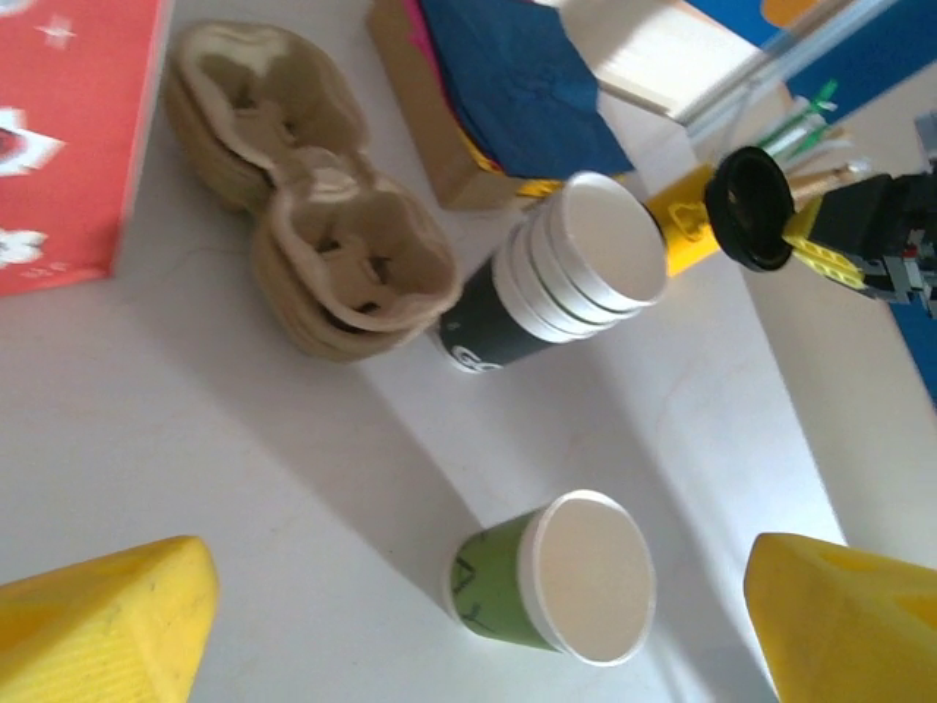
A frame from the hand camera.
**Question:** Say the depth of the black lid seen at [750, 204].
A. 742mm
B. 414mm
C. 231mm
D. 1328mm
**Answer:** B

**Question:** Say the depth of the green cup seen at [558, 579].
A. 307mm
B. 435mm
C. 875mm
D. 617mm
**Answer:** A

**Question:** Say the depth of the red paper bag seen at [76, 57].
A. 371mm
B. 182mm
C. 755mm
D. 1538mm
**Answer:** B

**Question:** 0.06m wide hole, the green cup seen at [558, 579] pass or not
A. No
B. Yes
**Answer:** A

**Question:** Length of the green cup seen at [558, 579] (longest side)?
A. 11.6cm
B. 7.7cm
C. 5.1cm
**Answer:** A

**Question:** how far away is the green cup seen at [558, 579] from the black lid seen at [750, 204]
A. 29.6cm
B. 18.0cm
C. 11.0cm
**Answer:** A

